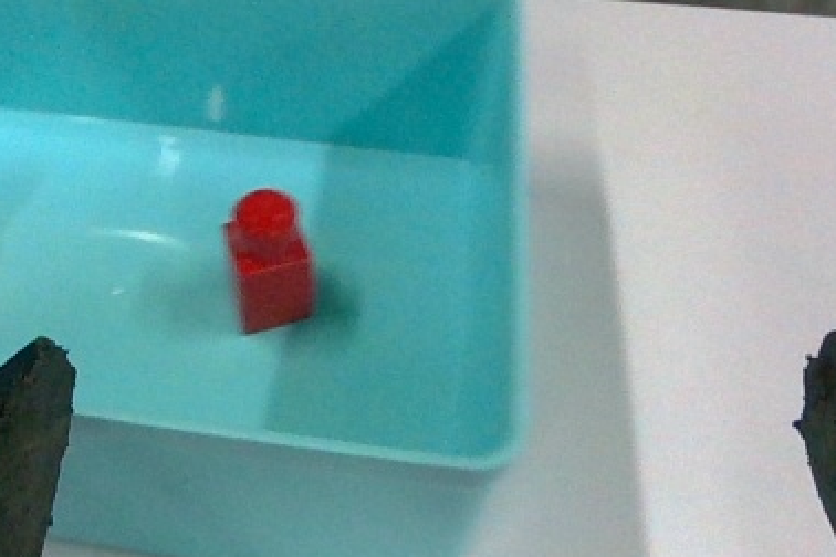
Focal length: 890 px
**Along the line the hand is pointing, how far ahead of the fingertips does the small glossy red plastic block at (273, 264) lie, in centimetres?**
20.9 centimetres along the approach axis.

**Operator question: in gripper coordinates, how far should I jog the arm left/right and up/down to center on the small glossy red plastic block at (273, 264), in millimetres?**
You'd move 42 millimetres to the left and 145 millimetres down.

